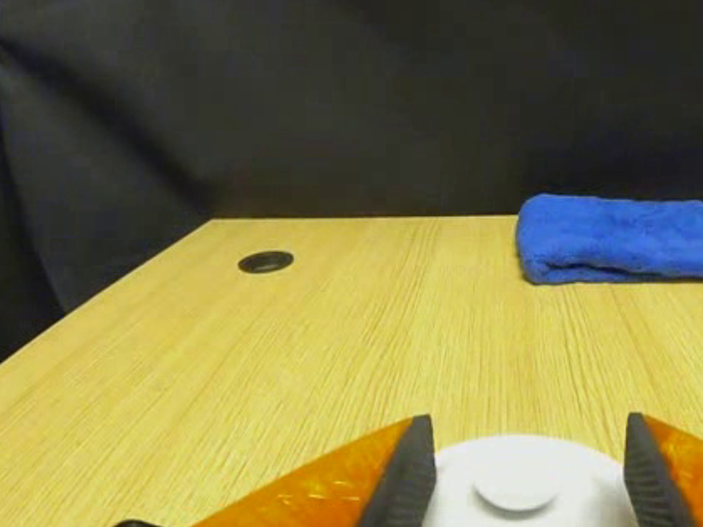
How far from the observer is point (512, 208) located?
57.6 centimetres

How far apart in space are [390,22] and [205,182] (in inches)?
12.30

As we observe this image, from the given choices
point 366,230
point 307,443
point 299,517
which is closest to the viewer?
point 299,517

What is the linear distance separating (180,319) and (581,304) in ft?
1.065

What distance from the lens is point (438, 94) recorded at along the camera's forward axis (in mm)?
529

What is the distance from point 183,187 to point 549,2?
0.495 metres

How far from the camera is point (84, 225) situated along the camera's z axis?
2.168 ft

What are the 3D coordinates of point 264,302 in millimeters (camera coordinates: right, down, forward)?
(-76, 39, 458)

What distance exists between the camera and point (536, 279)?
0.422m

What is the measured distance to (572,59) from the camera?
46.1 centimetres

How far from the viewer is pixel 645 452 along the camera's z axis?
115mm

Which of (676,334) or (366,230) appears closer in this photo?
(676,334)

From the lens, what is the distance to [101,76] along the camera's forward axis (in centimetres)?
57.8

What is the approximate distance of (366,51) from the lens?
0.525 meters

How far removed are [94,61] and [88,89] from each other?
0.040m

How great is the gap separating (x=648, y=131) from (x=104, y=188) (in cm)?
65.6

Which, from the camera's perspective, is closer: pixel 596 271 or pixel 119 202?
pixel 596 271

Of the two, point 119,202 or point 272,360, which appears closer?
point 272,360

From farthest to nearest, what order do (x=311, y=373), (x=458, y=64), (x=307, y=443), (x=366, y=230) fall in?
(x=366, y=230), (x=458, y=64), (x=311, y=373), (x=307, y=443)

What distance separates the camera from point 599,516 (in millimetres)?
127

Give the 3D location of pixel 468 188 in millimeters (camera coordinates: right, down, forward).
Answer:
(129, -94, 579)

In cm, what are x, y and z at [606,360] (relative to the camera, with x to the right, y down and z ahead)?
(15.4, 7.2, 30.2)

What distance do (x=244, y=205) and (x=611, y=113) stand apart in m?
0.449
